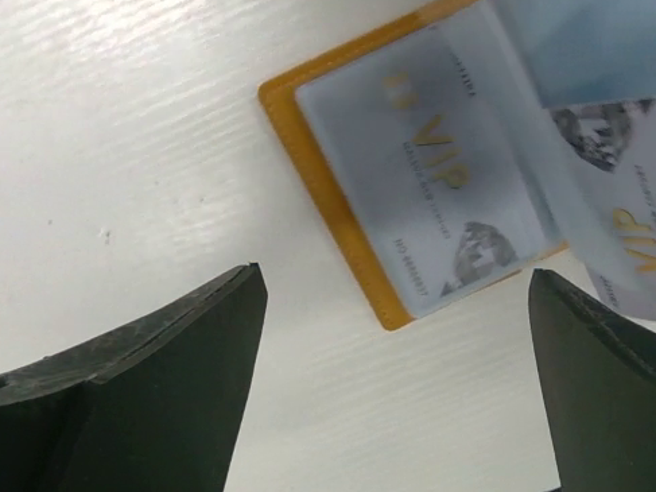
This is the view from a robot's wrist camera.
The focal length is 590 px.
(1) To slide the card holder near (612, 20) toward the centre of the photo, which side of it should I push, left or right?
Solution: right
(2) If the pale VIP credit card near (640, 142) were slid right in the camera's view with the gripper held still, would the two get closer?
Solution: no
